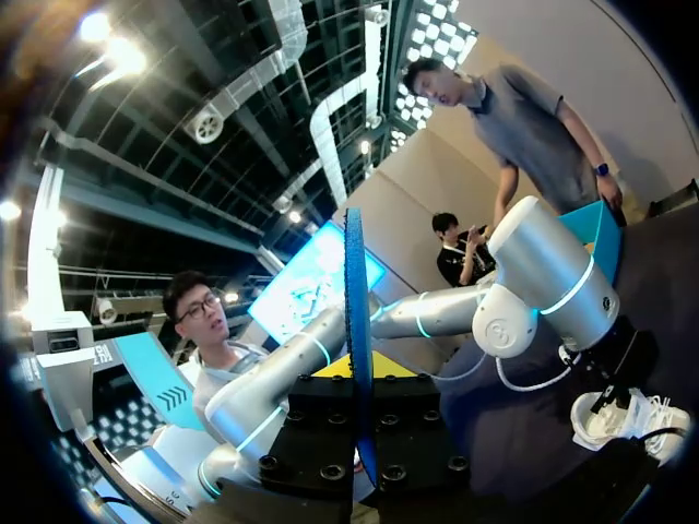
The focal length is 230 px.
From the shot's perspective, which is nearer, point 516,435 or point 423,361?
point 516,435

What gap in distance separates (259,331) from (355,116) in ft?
23.002

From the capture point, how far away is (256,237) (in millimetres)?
7553

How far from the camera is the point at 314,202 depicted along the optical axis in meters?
7.888

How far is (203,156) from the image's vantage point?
407.5cm

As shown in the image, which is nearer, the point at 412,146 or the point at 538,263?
the point at 538,263

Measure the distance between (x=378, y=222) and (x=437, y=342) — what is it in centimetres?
127.6

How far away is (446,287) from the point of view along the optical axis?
2.029 m

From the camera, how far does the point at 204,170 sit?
14.334 feet

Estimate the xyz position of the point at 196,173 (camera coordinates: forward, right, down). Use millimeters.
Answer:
(4207, -4185, -2365)

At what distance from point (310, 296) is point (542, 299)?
1746mm

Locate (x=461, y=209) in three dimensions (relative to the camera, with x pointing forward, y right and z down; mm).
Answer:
(2010, 920, -566)

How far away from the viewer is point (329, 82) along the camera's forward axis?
4.712 metres

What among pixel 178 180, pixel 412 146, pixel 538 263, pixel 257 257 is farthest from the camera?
pixel 257 257

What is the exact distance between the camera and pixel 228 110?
10.242ft

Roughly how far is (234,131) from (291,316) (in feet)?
17.006

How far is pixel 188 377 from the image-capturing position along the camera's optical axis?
182.6 cm

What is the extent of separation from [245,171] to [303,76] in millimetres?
3058

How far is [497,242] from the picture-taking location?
22.2 cm

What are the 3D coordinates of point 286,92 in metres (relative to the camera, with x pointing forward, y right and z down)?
(4.266, -1.957, -4.411)

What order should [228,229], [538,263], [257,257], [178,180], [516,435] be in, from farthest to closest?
[257,257], [228,229], [178,180], [516,435], [538,263]

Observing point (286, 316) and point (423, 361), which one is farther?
point (423, 361)

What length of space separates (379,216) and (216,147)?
499.7cm
